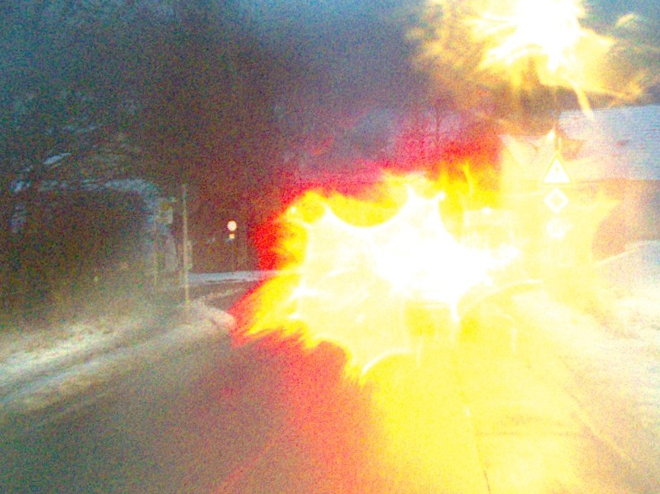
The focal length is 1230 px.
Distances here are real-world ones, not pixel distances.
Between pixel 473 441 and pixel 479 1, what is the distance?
18.2 metres

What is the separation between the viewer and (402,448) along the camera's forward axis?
9101mm

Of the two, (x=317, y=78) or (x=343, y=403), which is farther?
(x=317, y=78)

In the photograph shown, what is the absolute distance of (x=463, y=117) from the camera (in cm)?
2670

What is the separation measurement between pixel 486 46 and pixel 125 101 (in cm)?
902

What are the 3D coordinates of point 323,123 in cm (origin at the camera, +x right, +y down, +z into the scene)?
(-26, -573, 6004)

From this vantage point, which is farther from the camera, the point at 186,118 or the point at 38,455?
the point at 186,118

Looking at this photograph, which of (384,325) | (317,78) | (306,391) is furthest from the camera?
(317,78)

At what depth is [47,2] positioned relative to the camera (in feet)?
95.1

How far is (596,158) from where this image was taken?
26.3 m

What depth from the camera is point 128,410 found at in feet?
41.3

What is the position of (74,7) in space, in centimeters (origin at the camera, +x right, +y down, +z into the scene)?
(-536, -486, 2670)

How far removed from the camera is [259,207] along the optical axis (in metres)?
72.2

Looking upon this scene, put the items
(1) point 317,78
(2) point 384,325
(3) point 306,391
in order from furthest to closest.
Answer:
(1) point 317,78 → (2) point 384,325 → (3) point 306,391

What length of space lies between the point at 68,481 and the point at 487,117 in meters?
19.2

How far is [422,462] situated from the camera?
8738 millimetres

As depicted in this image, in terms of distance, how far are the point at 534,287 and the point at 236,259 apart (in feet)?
113

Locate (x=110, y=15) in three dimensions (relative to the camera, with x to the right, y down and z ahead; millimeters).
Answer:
(-4441, -4494, 25549)

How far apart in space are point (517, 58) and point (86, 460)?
1870cm

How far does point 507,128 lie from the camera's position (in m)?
26.6

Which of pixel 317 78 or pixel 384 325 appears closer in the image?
pixel 384 325

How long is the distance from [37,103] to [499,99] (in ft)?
31.4

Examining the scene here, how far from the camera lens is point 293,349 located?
19.2 m
